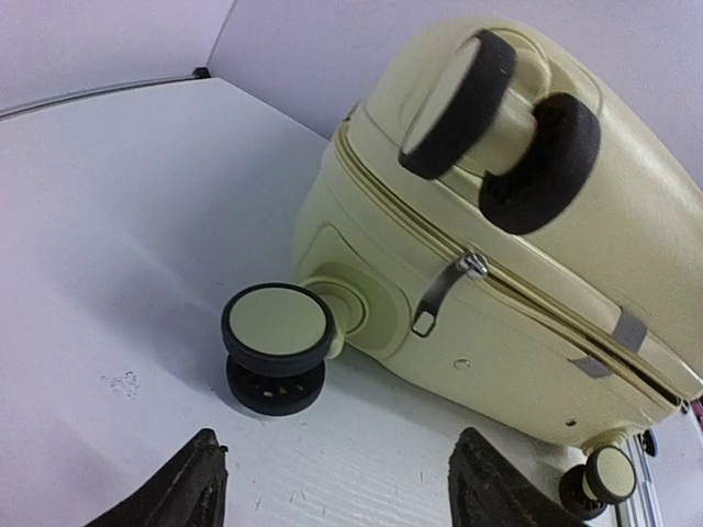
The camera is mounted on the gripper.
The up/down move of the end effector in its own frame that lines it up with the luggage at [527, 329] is 2.6cm down.
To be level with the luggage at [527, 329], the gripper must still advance 8.7cm.
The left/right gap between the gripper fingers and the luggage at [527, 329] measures 10.1cm right.
